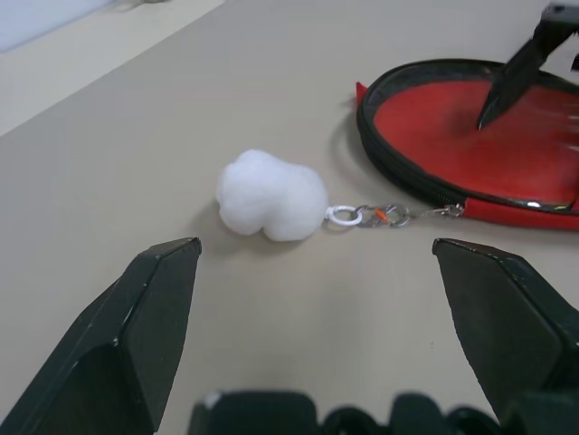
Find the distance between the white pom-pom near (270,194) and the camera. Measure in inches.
I'd say 7.0 in.

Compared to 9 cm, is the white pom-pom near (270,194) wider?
No

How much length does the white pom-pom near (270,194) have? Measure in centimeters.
My estimate is 5.9 cm.

